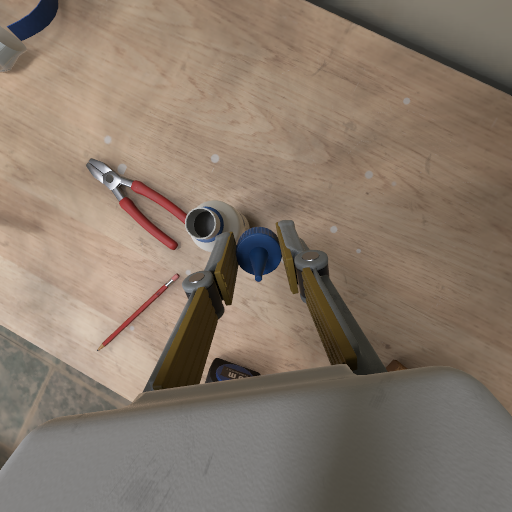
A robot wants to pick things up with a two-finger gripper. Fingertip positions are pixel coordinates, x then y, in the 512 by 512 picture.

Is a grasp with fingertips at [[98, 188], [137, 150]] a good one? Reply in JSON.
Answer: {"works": false, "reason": "off_balance"}

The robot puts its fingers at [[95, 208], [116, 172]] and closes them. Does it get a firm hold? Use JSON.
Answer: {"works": false, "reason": "off_balance"}

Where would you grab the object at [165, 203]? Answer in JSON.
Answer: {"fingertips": [[125, 219], [153, 179]]}

